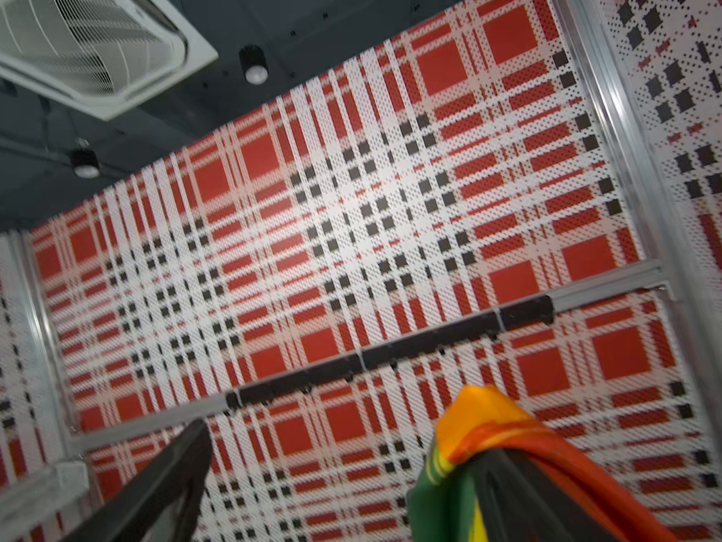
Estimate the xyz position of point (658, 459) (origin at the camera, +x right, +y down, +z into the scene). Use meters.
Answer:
(0.462, 0.276, 0.509)

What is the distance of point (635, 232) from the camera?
49.1 cm

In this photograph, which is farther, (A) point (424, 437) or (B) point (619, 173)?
(A) point (424, 437)

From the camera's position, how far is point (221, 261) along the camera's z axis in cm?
60.6

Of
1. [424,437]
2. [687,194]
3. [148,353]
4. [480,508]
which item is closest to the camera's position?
[480,508]

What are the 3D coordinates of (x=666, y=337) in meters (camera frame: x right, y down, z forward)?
(0.463, 0.094, 0.494)

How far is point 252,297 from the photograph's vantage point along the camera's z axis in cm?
60.0

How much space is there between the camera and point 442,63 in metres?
0.524

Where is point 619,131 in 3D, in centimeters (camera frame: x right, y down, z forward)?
(37.6, -19.2, 46.4)

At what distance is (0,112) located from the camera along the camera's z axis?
187.0 centimetres

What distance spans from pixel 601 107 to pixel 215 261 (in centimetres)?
70.7

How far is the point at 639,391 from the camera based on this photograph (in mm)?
507

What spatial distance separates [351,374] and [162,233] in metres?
0.486

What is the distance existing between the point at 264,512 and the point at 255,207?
597 mm

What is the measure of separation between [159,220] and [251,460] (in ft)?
1.692

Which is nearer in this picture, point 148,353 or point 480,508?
point 480,508

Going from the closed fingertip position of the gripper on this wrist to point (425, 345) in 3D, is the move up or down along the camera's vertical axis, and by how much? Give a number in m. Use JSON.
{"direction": "down", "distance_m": 0.068}

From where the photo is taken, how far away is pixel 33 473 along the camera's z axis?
0.600m

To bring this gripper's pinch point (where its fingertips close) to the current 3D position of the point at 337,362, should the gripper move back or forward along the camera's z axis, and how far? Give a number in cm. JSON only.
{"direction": "forward", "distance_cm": 45.2}

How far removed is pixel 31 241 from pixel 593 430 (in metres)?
1.230

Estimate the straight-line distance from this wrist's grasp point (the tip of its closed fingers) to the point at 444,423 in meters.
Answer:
0.035

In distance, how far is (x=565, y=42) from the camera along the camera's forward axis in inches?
19.50

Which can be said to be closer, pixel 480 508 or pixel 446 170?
pixel 480 508

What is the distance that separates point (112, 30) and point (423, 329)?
2.068 meters

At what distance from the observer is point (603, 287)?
1.582 feet

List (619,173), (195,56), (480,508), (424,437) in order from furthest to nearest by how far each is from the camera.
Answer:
(195,56) → (424,437) → (619,173) → (480,508)

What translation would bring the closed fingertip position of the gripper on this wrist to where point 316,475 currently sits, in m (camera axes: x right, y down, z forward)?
(-0.085, 0.337, 0.521)
